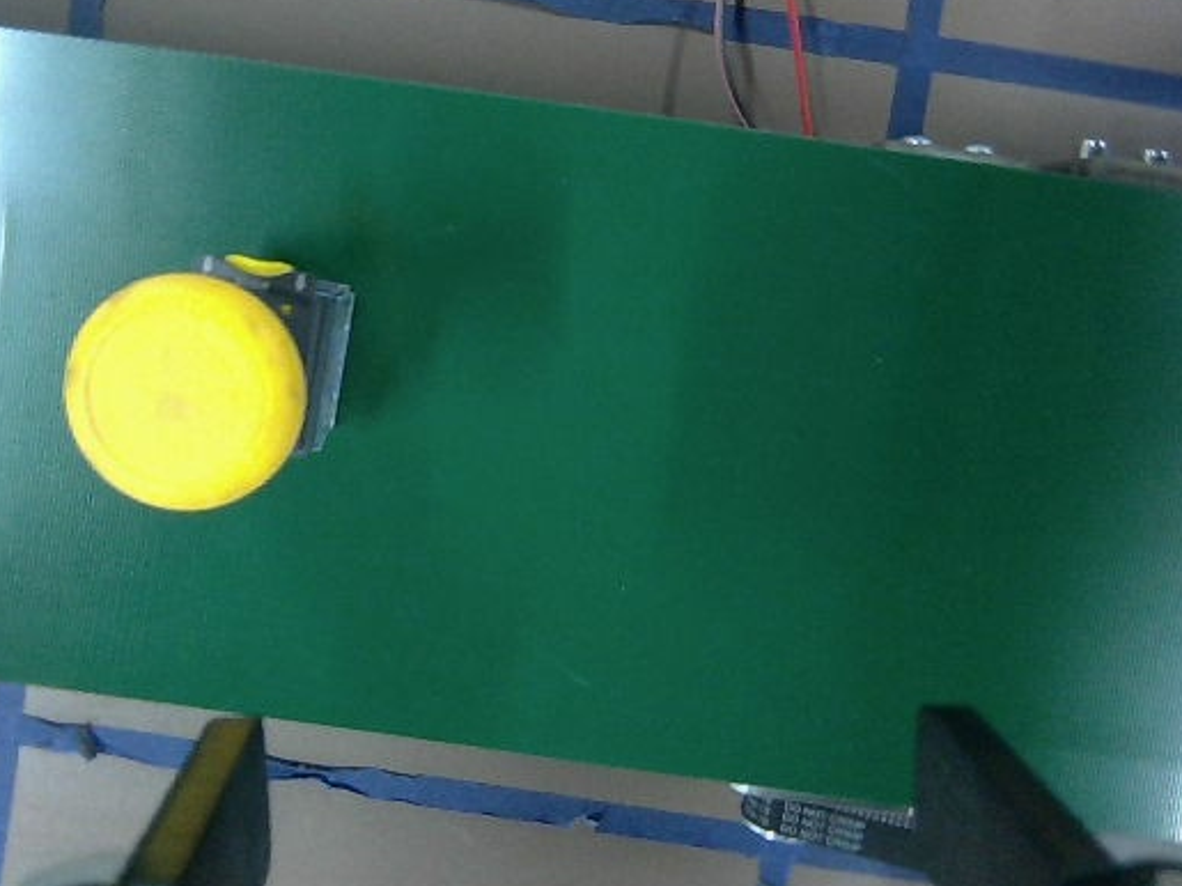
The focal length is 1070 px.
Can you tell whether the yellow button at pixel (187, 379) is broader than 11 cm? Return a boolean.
False

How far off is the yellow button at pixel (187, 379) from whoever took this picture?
18.7 cm

